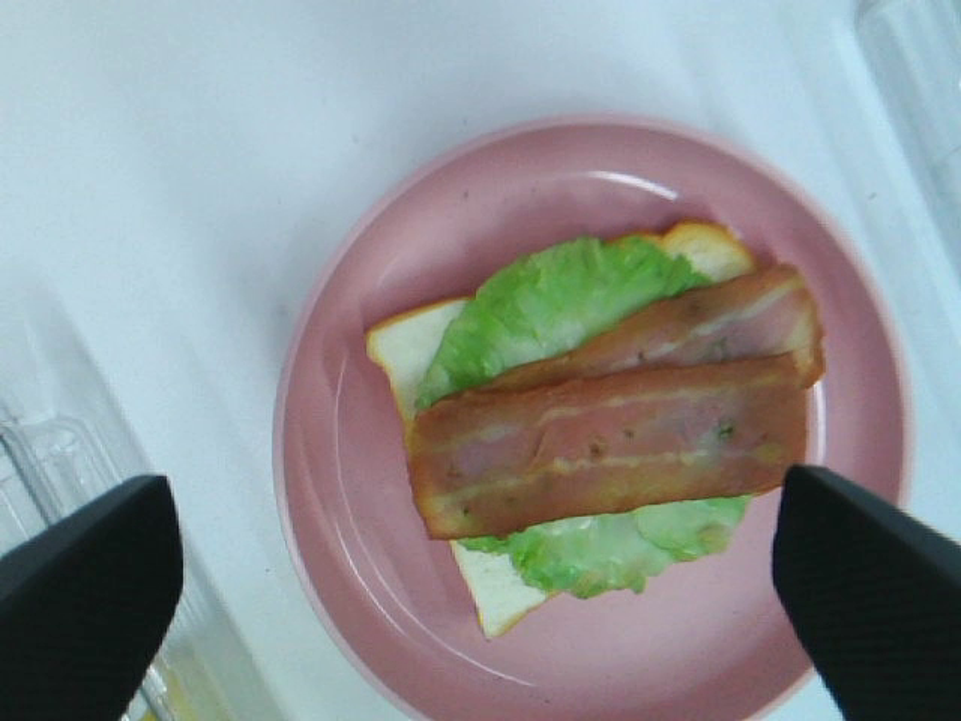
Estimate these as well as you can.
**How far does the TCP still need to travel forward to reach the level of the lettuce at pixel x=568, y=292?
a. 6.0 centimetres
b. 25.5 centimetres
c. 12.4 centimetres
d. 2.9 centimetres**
c. 12.4 centimetres

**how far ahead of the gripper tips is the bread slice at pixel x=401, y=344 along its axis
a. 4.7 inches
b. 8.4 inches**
a. 4.7 inches

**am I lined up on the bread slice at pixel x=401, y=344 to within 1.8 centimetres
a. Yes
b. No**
b. No

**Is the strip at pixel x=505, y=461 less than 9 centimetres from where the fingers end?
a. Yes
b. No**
b. No

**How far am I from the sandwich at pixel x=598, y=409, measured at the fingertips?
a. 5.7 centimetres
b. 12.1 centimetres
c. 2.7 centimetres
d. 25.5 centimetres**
b. 12.1 centimetres

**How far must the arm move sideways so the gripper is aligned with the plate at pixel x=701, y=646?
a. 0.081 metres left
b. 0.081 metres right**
b. 0.081 metres right

